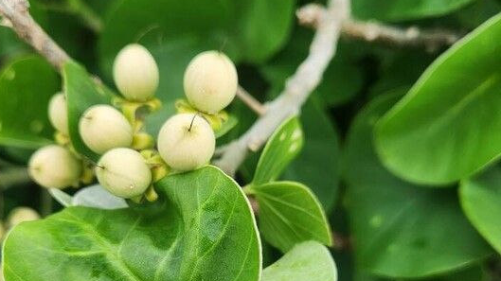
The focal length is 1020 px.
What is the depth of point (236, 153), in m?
0.214
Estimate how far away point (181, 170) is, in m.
0.192
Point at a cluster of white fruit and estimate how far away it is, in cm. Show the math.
Position in the image: (130, 134)
Opposite edges: (35, 180), (236, 78)
Size in the image = √((236 − 35)² + (180 − 78)²) = 225 px
True size ≈ 4.4 cm
Distance = focal length × true size ÷ size in the image = 1020 × 4.4 ÷ 225 = 19.9 cm
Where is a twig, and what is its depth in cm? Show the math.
Position in the image: (383, 30)
Opposite edges: (295, 13), (455, 42)
Size in the image = √((455 − 295)² + (42 − 13)²) = 163 px
True size ≈ 4.1 cm
Distance = focal length × true size ÷ size in the image = 1020 × 4.1 ÷ 163 = 25.7 cm
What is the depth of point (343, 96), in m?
0.289
